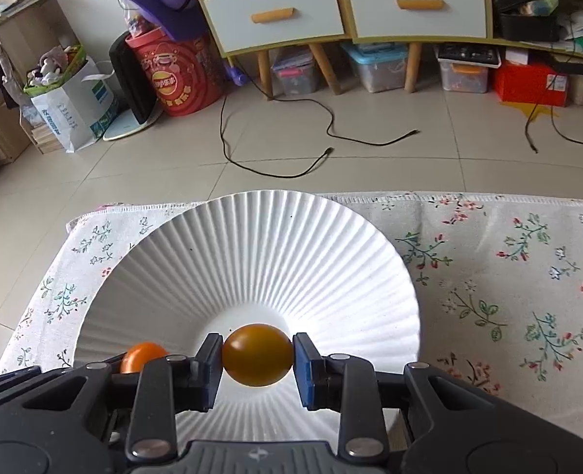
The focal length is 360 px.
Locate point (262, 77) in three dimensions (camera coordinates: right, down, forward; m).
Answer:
(-0.080, -0.491, 1.034)

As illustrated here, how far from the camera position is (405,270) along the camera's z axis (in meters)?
0.180

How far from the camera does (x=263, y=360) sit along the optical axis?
0.405 feet

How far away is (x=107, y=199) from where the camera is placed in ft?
3.216

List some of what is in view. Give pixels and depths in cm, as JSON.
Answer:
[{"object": "plate", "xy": [260, 239], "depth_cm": 24.1}, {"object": "desk", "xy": [552, 279], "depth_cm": 19.6}, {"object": "duller amber fruit", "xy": [257, 361], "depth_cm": 12.3}]

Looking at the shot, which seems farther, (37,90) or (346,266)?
(37,90)

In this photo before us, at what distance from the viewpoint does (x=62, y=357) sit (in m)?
0.244

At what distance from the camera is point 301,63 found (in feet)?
3.219

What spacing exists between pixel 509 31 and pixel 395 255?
89.7 cm

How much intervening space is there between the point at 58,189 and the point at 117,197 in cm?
38.3

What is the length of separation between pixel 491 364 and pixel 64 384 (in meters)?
0.202

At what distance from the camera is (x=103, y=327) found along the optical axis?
0.689ft

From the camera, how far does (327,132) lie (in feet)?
2.951

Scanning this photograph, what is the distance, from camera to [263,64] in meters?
0.997

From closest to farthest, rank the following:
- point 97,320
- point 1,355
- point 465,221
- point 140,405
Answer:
point 140,405
point 97,320
point 465,221
point 1,355

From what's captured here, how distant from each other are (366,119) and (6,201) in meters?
1.483

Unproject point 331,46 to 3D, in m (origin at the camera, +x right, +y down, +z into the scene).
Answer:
(0.127, -0.559, 0.960)

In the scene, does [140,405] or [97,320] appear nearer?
[140,405]
